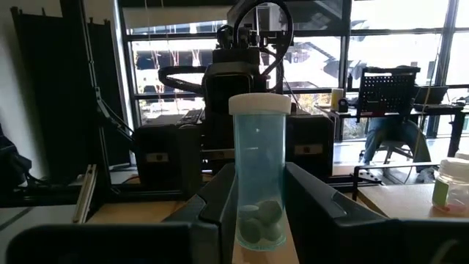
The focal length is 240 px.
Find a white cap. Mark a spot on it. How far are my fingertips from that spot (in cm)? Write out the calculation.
Where the fingertips would meet: pixel (262, 172), depth ~ 10.9 cm
White cap: pixel (256, 103), depth ~ 9.2 cm
Forward = object depth - fingertip depth = 9.2 - 10.9 = -1.7 cm
Right of the fingertips ~ -0.4 cm
Down from the fingertips ~ -3.0 cm
Total distance = sqrt(forward**2 + right**2 + down**2) = sqrt((-1.7)**2 + (-0.4)**2 + (-3.0)**2) = 3.5 cm
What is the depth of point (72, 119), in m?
2.574
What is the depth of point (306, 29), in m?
3.372
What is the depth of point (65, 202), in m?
0.617
